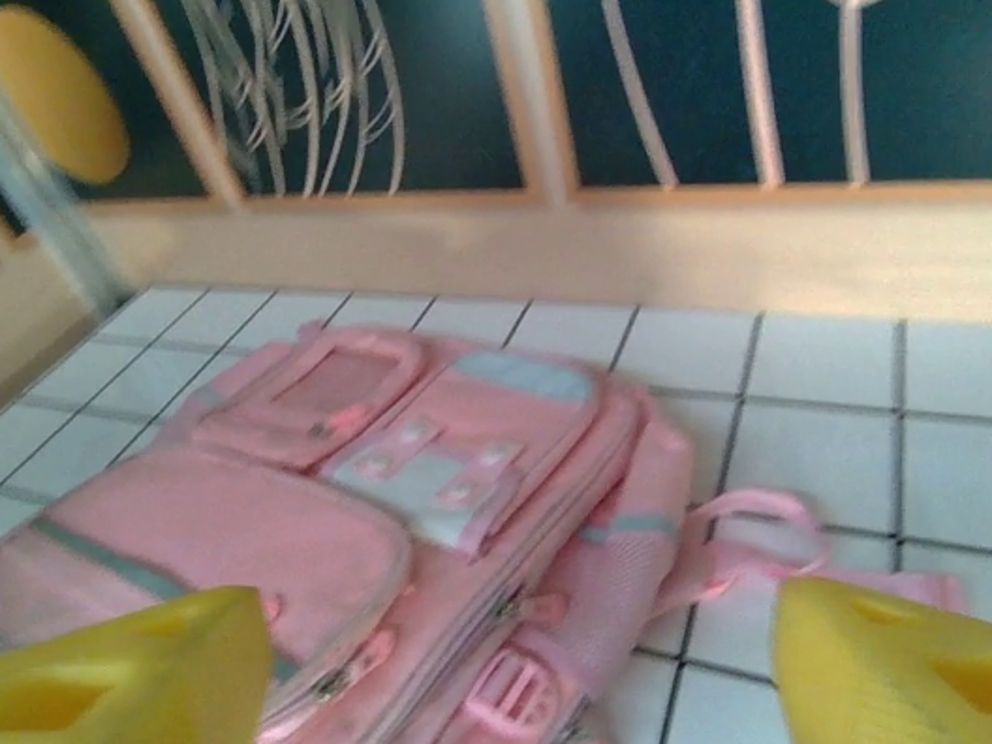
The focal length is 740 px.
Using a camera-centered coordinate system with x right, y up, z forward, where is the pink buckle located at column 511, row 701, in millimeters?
(5, -158, 330)
